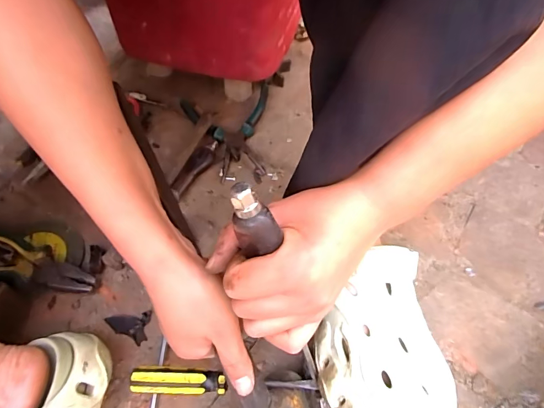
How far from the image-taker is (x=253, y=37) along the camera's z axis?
0.506 m

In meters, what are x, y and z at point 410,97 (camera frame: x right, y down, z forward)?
(0.076, -0.059, 0.205)

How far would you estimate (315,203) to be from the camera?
0.814ft

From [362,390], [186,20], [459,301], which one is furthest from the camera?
[186,20]

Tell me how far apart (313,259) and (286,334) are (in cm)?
6.6

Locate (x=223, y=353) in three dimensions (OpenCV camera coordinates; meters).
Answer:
(-0.036, 0.111, 0.280)

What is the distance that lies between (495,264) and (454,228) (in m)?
0.064

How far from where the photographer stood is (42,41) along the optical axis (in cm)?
22.2

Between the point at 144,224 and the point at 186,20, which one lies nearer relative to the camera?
the point at 144,224

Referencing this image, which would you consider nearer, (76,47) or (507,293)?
(76,47)

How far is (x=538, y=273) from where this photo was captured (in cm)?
46.6

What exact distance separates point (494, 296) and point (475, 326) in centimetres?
4.6

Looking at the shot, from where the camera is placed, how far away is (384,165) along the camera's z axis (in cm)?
25.2

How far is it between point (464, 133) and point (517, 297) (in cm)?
31.5

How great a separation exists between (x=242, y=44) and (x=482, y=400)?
0.505m

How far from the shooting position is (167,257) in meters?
0.255

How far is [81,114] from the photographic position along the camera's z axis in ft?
0.773

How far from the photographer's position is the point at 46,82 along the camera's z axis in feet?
0.734

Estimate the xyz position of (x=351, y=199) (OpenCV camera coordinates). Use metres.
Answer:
(0.053, -0.003, 0.251)

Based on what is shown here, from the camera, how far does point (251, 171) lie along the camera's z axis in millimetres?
553

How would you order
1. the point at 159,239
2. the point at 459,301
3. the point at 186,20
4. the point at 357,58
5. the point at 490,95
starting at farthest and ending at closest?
the point at 186,20 → the point at 459,301 → the point at 159,239 → the point at 490,95 → the point at 357,58

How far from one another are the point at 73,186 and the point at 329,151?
168mm
